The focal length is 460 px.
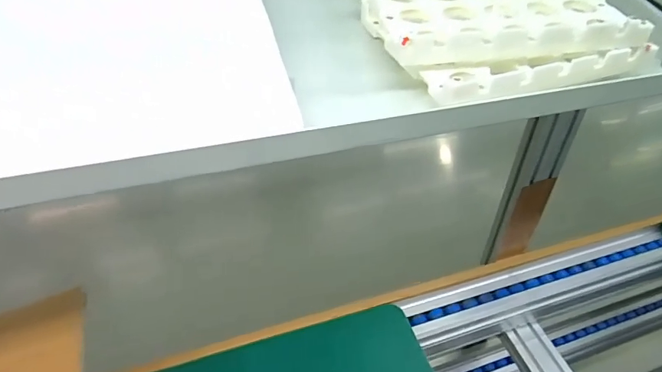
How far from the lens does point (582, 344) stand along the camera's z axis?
4.296 ft

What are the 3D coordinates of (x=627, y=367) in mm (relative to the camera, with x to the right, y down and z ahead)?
(1031, 633, 1466)

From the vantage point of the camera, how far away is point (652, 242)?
1024mm

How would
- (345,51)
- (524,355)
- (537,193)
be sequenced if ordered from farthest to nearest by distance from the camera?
1. (524,355)
2. (537,193)
3. (345,51)

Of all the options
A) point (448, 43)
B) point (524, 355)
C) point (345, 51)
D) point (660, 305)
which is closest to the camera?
point (448, 43)

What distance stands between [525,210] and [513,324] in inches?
11.86

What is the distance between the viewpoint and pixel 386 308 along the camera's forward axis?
2.785 ft

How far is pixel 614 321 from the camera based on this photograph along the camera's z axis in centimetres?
131.4

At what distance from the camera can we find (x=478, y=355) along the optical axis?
1178 mm

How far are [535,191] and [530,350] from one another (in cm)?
35.2

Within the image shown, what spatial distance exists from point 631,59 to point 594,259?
27.90 inches

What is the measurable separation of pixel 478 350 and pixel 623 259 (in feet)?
1.433

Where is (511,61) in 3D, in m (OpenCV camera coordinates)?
(0.163, -0.111, 0.394)

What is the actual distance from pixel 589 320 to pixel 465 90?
124.0cm

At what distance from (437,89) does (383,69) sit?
2.72 inches

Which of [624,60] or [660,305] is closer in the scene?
[624,60]

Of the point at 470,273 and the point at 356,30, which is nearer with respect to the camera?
the point at 356,30

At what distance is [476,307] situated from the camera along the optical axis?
894mm

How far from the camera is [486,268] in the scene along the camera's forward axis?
0.917m

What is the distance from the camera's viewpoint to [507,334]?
96.2cm

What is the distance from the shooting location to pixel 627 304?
51.10 inches

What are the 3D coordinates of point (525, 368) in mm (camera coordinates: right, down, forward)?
(410, 384, 911)

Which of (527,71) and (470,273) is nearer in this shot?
(527,71)
